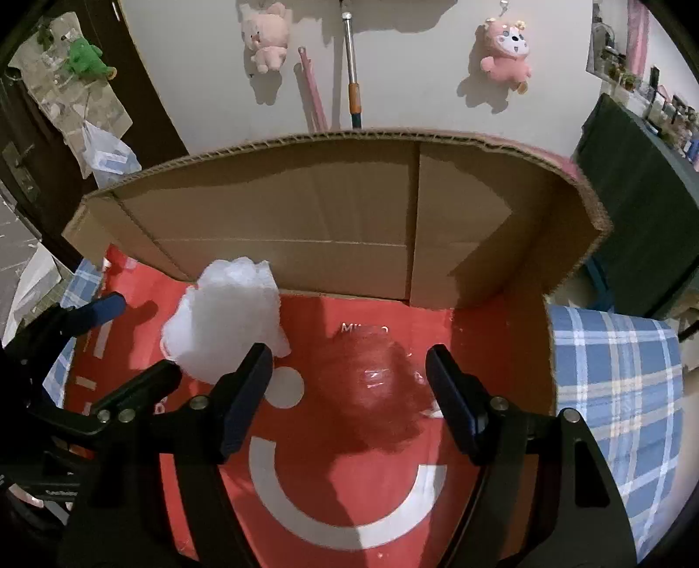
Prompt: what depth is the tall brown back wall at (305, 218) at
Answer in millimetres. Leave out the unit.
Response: 140

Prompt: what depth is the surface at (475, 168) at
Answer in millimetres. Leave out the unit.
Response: 93

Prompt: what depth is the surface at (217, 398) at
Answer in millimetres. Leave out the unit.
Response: 74

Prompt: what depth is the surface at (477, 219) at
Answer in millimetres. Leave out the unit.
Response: 116

